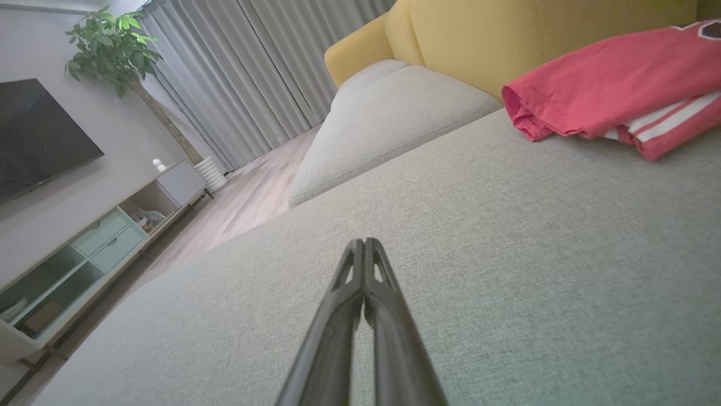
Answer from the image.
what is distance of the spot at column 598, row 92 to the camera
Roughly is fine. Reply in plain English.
In this image, the depth of the spot at column 598, row 92 is roughly 24 centimetres.
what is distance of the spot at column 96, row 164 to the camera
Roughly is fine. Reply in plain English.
In this image, the depth of the spot at column 96, row 164 is roughly 224 centimetres.
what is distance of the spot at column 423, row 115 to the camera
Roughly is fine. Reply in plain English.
In this image, the depth of the spot at column 423, row 115 is roughly 61 centimetres.
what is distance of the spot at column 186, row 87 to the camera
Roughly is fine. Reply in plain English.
In this image, the depth of the spot at column 186, row 87 is roughly 331 centimetres.
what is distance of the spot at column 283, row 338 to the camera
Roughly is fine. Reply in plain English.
In this image, the depth of the spot at column 283, row 338 is roughly 23 centimetres.
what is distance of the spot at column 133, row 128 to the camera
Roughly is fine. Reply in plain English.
In this image, the depth of the spot at column 133, row 128 is roughly 270 centimetres.
